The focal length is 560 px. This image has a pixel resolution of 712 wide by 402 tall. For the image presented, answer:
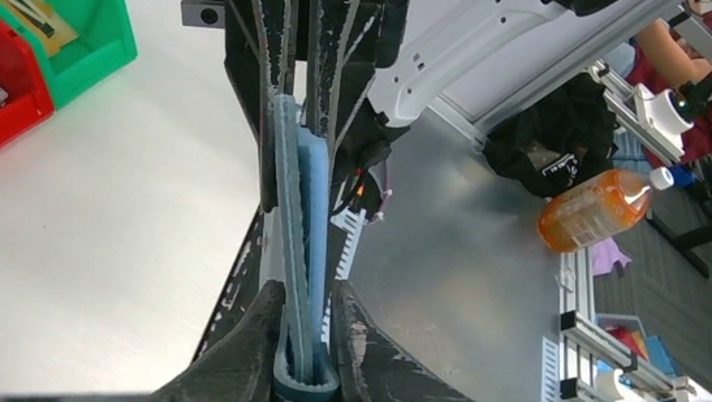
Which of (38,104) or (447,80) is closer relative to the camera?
(38,104)

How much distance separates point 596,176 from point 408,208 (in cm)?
33.9

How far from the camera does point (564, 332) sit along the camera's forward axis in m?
0.868

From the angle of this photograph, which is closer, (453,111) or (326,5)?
(326,5)

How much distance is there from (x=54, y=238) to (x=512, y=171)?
71.4 cm

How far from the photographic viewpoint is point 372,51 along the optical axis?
191mm

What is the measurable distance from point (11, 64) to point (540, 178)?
30.87 inches

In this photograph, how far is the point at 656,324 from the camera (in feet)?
9.454

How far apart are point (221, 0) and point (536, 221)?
2.809ft

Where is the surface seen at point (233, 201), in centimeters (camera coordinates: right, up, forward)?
(-13.6, 0.0, 61.6)

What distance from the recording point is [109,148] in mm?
550

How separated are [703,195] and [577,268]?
368.1 cm

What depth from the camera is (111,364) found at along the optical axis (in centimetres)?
46.0

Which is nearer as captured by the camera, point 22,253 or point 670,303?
point 22,253

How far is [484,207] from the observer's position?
900 mm

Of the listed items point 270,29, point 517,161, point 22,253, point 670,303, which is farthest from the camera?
point 670,303

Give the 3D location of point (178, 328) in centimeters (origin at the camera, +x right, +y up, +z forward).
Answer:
(-16.6, -11.9, 51.2)

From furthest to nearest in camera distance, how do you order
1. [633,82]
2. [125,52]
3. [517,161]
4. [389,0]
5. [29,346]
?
[633,82], [517,161], [125,52], [29,346], [389,0]

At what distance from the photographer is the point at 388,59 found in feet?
0.670

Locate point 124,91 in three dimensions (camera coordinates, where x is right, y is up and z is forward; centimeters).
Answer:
(-24.9, 11.8, 59.0)

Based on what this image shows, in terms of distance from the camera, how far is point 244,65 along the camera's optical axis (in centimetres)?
18.8

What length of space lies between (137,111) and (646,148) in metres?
1.321

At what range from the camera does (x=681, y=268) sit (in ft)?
11.082
